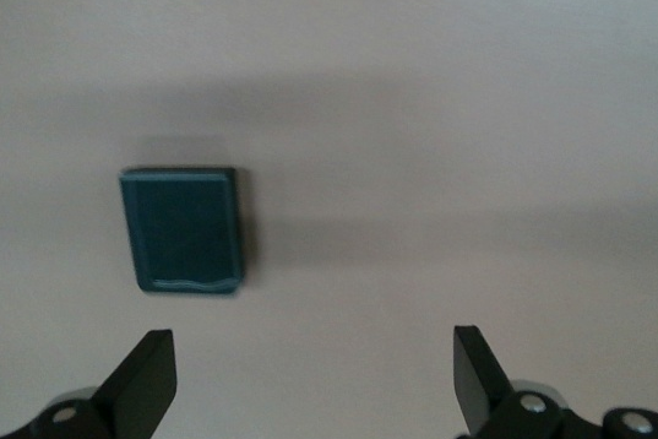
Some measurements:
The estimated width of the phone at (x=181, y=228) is 71 mm.
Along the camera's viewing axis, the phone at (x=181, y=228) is 287 mm out.
